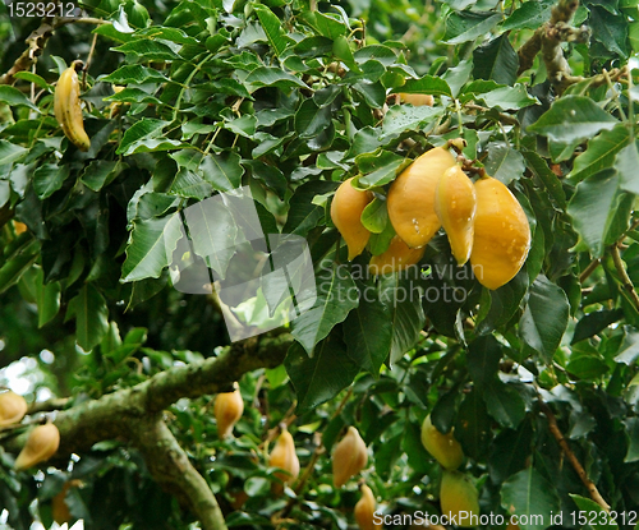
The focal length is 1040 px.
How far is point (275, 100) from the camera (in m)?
1.155
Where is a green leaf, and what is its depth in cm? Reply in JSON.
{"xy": [326, 307], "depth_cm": 96.9}
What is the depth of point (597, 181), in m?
0.850
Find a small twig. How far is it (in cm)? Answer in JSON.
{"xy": [571, 456], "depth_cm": 137.6}
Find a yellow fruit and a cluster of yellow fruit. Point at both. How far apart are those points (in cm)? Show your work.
Yellow fruit: pixel (499, 234), depth ~ 88.0 cm
Cluster of yellow fruit: pixel (436, 208), depth ~ 87.2 cm
Difference in the image plane ~ 5.8 cm
Depth difference = 88.0 - 87.2 = 0.8 cm
Total distance = sqrt(difference in the image plane**2 + depth difference**2) = sqrt(5.8**2 + 0.8**2) = 5.9 cm
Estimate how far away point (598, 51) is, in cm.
117.0
